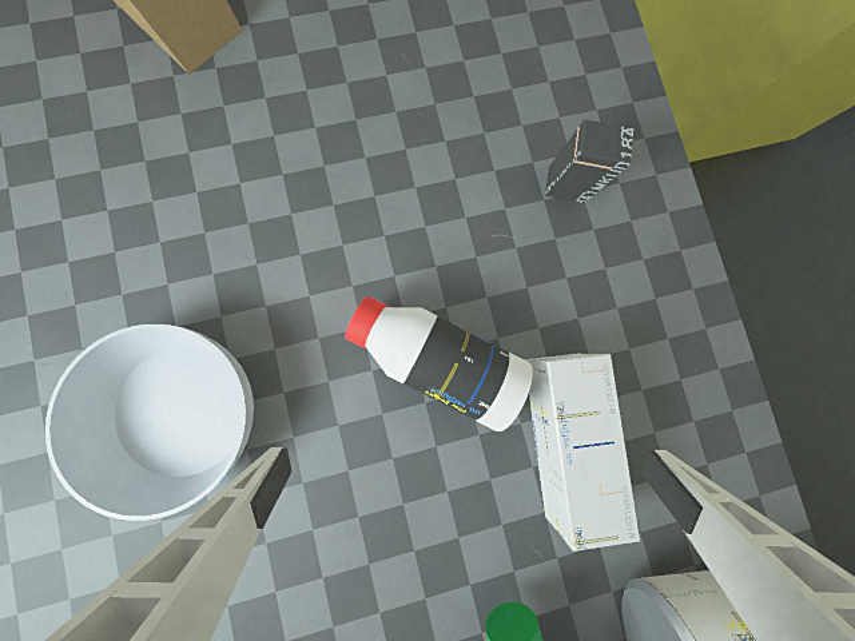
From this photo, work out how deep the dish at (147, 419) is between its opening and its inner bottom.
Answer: 28 mm
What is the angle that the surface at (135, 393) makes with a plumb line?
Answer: 90 deg
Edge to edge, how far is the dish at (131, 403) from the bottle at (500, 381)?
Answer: 64 mm
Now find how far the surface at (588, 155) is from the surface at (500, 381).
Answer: 141 mm
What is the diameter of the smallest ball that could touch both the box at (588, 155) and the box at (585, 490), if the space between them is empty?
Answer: 112 mm
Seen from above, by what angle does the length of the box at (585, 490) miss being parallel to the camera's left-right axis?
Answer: 84 deg
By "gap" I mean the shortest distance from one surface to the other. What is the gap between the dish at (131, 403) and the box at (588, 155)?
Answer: 236 mm
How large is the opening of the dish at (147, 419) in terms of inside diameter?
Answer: 104 mm
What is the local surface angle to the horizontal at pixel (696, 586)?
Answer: 87 deg
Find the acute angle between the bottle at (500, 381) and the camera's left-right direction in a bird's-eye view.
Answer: 27 deg
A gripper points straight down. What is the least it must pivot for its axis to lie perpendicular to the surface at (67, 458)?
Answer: 82 deg
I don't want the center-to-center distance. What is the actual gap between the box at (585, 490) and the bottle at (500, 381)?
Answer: 6 mm
